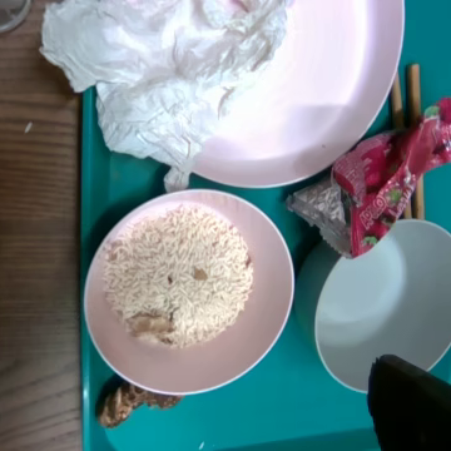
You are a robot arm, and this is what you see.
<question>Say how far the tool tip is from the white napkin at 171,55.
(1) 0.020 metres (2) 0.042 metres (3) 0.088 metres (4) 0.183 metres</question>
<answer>4</answer>
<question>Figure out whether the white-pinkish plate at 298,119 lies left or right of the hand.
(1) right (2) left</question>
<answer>1</answer>
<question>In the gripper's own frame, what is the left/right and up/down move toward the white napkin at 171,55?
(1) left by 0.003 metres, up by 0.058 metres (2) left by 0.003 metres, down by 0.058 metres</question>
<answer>1</answer>
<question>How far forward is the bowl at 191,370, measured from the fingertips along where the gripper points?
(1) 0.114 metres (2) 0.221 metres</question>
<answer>1</answer>
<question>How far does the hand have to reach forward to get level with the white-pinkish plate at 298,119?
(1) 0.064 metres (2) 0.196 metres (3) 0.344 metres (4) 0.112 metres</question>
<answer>2</answer>
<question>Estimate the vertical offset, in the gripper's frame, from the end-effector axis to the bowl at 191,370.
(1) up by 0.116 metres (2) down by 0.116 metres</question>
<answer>2</answer>
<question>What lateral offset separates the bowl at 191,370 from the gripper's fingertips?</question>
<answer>right by 0.010 metres</answer>
